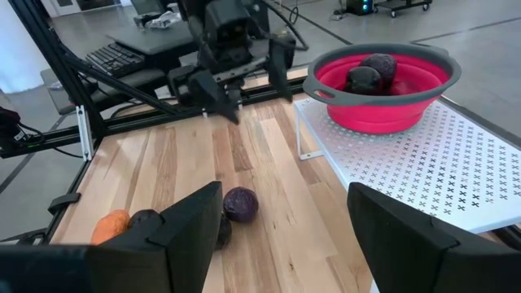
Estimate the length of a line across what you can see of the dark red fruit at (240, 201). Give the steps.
Actual span: about 5.7 cm
Opposite edges: (240, 187), (240, 221)
Span in pixels = 221 - 187 = 34 px
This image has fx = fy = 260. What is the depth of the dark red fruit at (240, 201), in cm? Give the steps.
Depth = focal length * actual span / span in pixels = 260 * 5.7 / 34 = 43.6 cm
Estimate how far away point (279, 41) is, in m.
0.356
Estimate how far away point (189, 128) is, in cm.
75.6
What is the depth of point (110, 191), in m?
0.585
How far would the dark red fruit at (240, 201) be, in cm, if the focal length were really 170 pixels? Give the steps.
Depth = focal length * actual span / span in pixels = 170 * 5.7 / 34 = 28.5 cm
